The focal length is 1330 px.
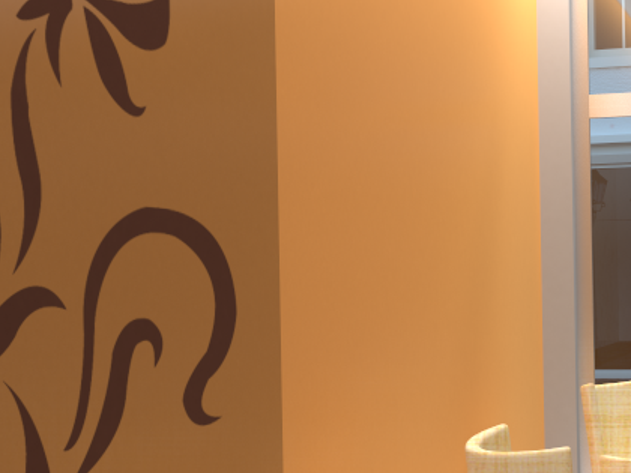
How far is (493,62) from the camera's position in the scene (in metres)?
7.03

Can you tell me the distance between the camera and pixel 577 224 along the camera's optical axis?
8.04 metres

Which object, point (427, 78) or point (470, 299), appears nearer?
point (427, 78)

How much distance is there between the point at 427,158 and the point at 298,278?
5.22 feet

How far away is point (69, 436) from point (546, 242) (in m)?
5.28

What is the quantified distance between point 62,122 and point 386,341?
7.80 feet

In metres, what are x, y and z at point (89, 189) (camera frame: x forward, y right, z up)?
(3.26, -0.53, 0.11)

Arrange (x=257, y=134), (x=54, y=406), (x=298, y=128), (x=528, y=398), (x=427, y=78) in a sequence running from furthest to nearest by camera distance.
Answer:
(x=528, y=398) > (x=427, y=78) > (x=298, y=128) > (x=257, y=134) > (x=54, y=406)

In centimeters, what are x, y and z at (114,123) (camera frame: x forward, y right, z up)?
(339, -49, 28)

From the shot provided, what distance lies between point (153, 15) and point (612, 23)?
499 centimetres

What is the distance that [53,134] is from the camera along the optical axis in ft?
10.3

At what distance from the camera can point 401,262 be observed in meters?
5.48

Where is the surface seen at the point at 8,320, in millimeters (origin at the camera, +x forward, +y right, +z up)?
(2943, -653, -182)

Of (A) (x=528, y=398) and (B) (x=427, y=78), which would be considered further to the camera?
(A) (x=528, y=398)

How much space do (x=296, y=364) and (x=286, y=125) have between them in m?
0.78

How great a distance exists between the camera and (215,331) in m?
3.87

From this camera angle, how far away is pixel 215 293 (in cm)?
387

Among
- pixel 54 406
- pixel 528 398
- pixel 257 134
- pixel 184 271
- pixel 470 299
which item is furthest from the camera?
pixel 528 398

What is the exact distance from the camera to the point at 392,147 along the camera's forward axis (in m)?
5.41

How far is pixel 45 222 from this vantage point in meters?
3.09

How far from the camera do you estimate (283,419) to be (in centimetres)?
430

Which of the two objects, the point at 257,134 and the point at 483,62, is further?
the point at 483,62

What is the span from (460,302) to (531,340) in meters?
1.55
